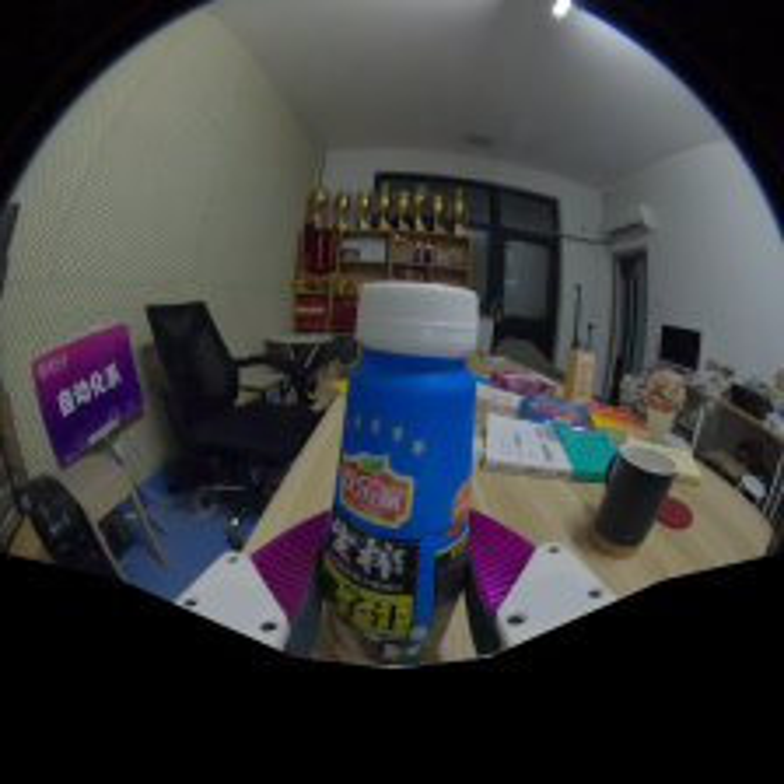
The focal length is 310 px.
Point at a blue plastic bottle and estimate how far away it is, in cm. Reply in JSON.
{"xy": [397, 554], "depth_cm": 8.1}
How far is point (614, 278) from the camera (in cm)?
313.4
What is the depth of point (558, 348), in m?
3.468
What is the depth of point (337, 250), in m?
2.944
